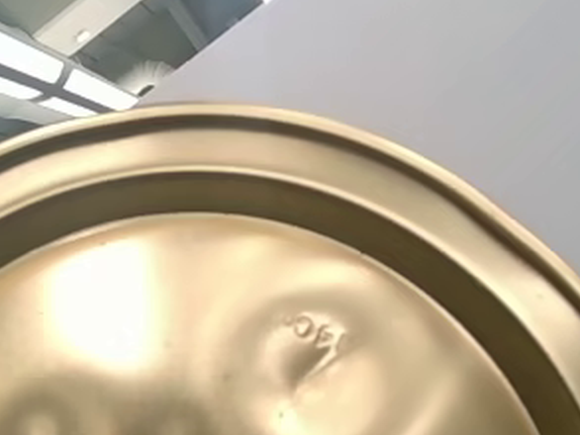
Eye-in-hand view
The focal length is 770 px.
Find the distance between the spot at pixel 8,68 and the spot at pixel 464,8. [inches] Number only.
38.0

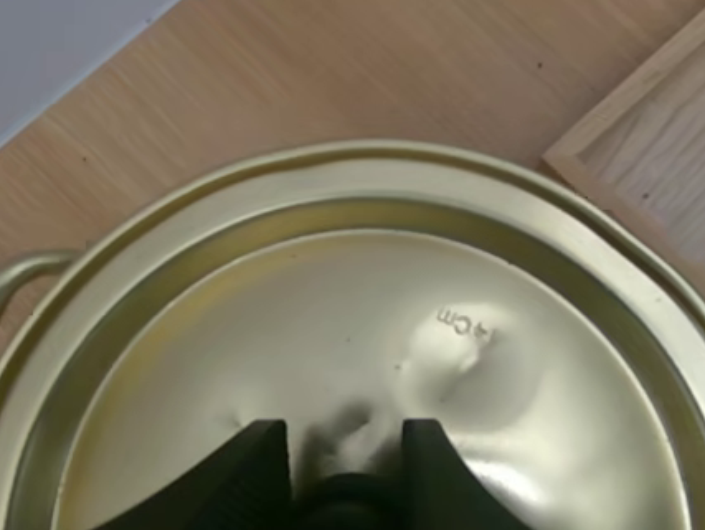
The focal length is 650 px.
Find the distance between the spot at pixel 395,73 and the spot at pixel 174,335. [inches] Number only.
5.5

